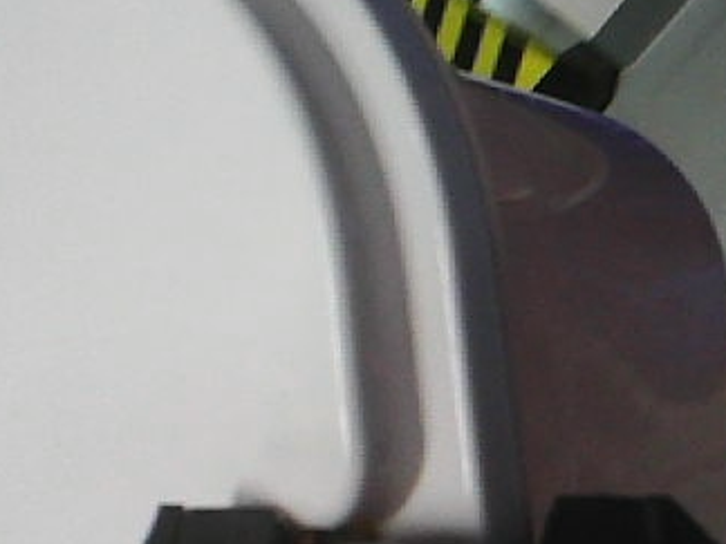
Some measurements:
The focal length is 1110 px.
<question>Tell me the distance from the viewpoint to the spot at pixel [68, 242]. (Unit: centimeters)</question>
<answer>Approximately 15 cm.</answer>
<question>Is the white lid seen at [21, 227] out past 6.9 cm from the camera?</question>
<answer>Yep.</answer>
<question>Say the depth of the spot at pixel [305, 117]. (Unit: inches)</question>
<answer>Approximately 5 in.</answer>
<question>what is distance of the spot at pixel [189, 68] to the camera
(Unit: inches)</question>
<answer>Approximately 5 in.</answer>
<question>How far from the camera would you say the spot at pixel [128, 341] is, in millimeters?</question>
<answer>Approximately 138 mm.</answer>
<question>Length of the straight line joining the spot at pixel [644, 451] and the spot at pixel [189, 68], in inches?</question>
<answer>Approximately 3 in.</answer>
